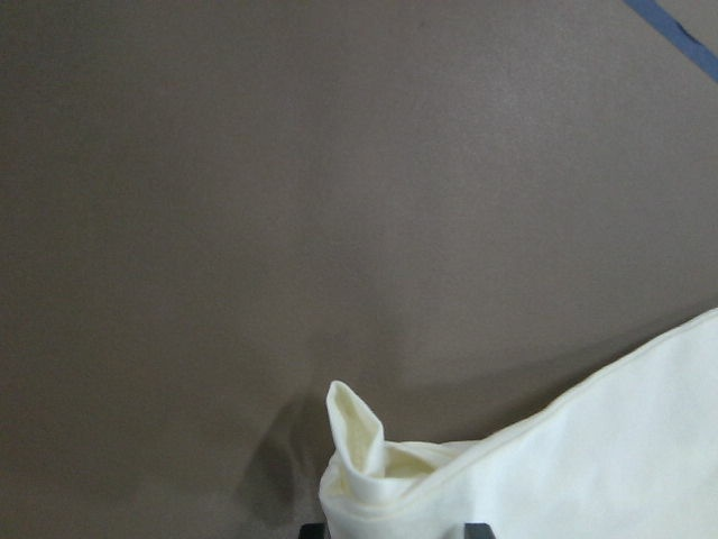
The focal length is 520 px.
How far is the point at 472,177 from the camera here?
183 millimetres

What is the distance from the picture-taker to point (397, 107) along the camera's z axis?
0.573 ft

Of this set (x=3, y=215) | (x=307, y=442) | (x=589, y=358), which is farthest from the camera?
(x=589, y=358)

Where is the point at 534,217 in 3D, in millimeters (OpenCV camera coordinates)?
(64, -20, 190)

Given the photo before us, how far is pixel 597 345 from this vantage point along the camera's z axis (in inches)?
7.80

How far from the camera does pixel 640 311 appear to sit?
0.672 feet

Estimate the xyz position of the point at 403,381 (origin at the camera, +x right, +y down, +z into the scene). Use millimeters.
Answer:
(15, 36, 175)

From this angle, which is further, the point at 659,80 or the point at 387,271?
the point at 659,80

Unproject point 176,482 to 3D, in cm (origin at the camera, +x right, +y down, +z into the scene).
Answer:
(-5.4, 6.1, 15.3)

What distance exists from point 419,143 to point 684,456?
166 millimetres

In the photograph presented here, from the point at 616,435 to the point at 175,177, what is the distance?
7.20 inches

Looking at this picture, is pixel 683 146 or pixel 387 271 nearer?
pixel 387 271

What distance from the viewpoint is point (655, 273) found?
207 mm

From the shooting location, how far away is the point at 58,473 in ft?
0.472

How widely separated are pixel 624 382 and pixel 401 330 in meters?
0.095

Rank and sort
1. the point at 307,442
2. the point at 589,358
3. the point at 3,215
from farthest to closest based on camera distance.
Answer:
the point at 589,358
the point at 307,442
the point at 3,215

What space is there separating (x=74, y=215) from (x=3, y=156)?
0.91 inches

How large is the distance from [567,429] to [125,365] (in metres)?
0.153

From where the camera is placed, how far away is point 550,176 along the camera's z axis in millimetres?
192

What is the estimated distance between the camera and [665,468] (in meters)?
0.207

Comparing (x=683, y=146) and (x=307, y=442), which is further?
(x=683, y=146)

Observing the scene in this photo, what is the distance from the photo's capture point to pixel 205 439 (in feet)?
0.510

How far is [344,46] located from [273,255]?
72mm
